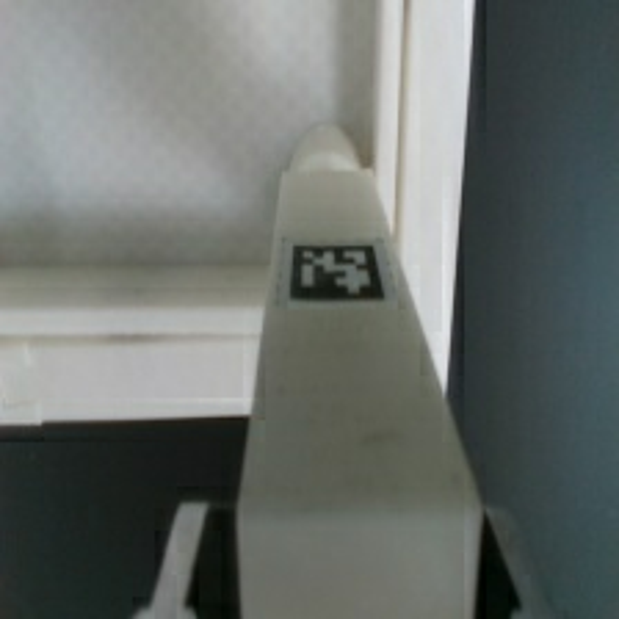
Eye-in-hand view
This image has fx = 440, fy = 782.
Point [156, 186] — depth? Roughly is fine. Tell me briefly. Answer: 19 centimeters or so.
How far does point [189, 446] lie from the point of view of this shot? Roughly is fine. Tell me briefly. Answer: 23 centimeters.
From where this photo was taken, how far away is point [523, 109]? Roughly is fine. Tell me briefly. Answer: It's 18 centimeters away.
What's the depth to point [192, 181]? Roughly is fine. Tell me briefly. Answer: It's roughly 19 centimeters from the lens.
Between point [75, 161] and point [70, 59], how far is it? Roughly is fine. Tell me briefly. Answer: About 2 centimeters apart.
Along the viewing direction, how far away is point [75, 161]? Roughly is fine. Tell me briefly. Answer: Estimated at 18 centimeters.
